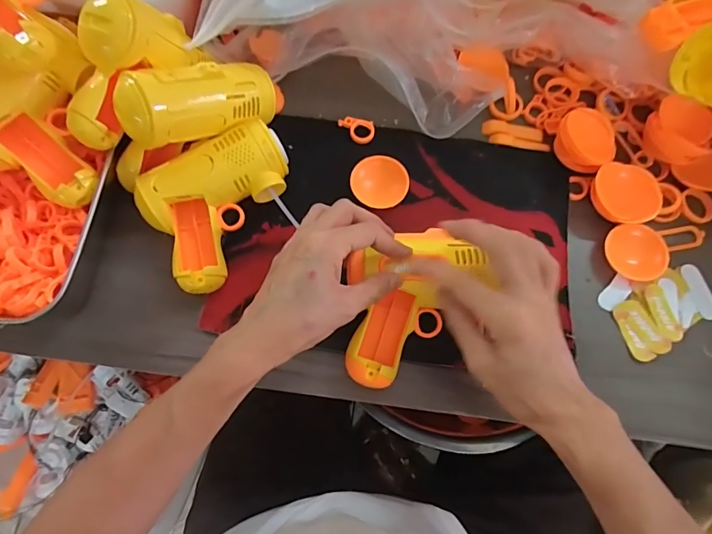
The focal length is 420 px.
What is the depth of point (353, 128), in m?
0.42
